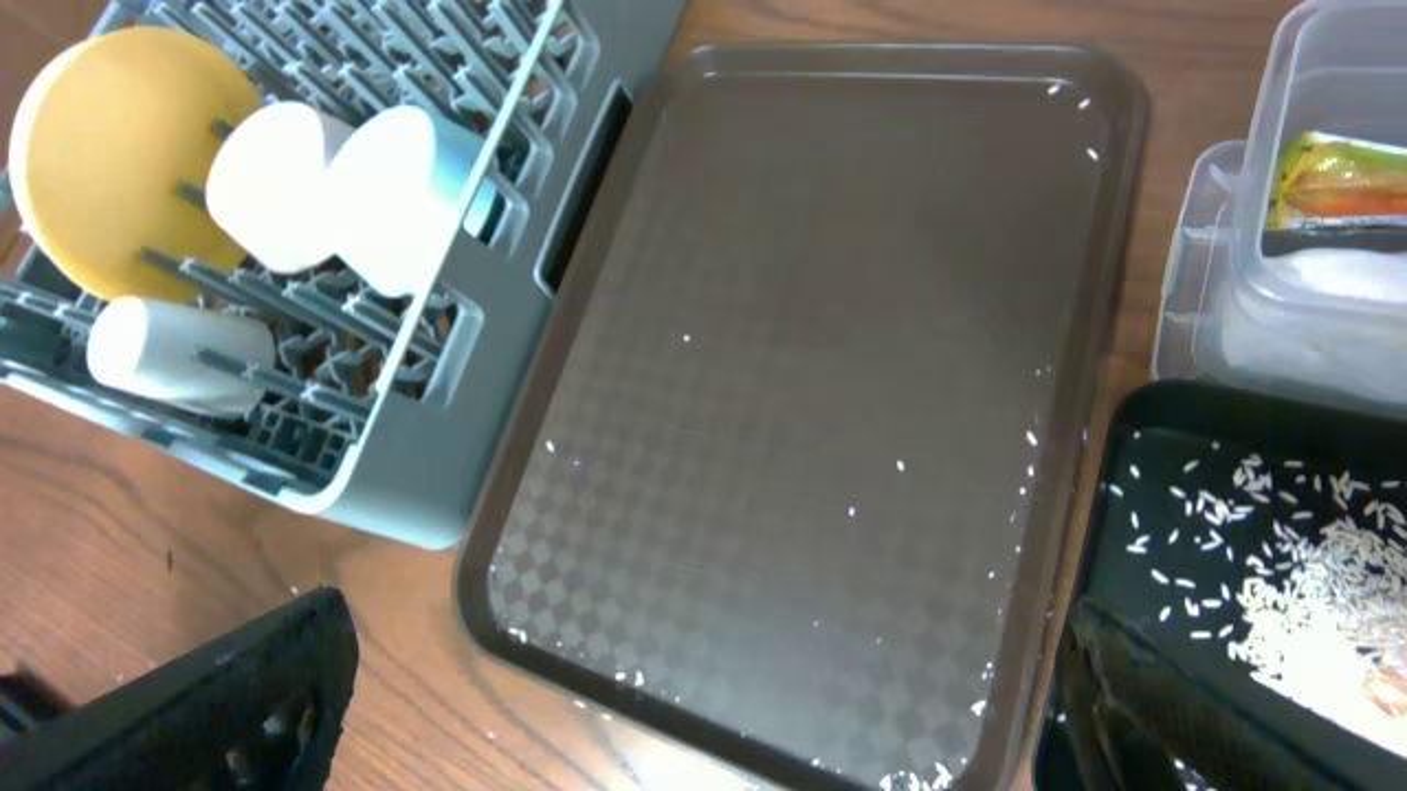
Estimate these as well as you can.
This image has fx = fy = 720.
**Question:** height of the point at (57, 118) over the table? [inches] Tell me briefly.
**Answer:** Relative to the table, the height of the point at (57, 118) is 6.9 in.

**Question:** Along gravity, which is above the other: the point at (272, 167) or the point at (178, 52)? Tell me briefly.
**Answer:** The one that's higher is the point at (178, 52).

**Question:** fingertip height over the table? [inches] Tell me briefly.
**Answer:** The fingertips are 10.4 in off the table.

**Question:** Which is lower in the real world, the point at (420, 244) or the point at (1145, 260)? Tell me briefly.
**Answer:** The one that's lower is the point at (1145, 260).

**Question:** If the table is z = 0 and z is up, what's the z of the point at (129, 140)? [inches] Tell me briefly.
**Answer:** Relative to the table, the height of the point at (129, 140) is 5.5 in.

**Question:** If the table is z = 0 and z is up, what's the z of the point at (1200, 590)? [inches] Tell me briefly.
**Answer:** Relative to the table, the height of the point at (1200, 590) is 0.0 in.

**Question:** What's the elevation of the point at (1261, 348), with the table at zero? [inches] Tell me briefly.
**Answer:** The point at (1261, 348) is 0.9 in above the table.

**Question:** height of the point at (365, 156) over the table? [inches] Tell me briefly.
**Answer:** The point at (365, 156) is 3.9 in above the table.

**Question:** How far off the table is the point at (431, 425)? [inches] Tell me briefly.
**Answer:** The point at (431, 425) is 2.4 in above the table.

